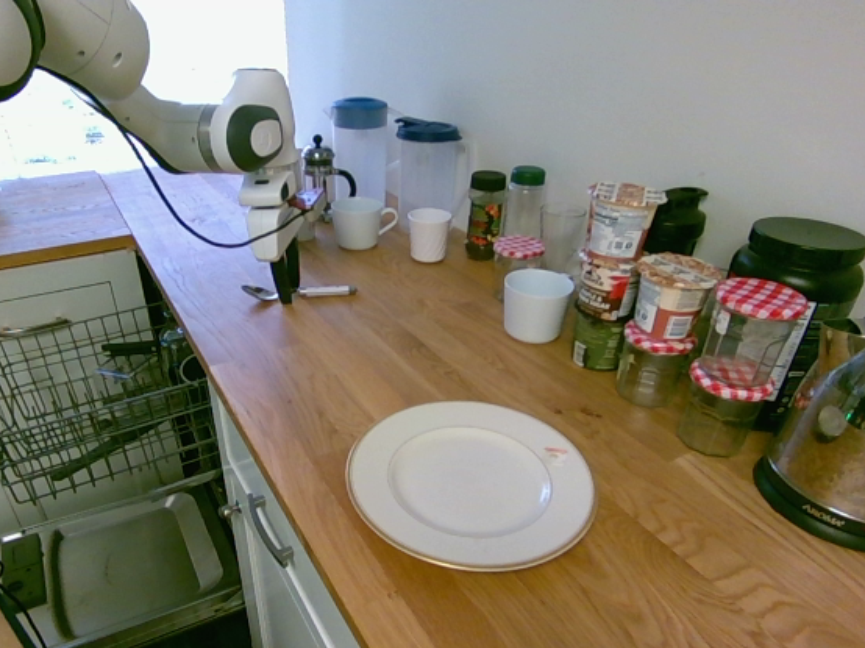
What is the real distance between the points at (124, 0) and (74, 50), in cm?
7.4
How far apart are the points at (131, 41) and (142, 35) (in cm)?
1.9
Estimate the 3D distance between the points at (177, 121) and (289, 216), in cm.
21.7
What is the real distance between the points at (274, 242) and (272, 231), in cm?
1.6
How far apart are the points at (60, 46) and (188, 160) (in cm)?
27.3
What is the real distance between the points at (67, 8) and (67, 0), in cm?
0.6
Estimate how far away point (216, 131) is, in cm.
77.5
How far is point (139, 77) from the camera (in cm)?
62.1
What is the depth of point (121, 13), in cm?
57.0
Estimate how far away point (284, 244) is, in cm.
92.7
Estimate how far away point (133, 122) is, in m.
0.760
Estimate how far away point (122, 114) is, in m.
0.739
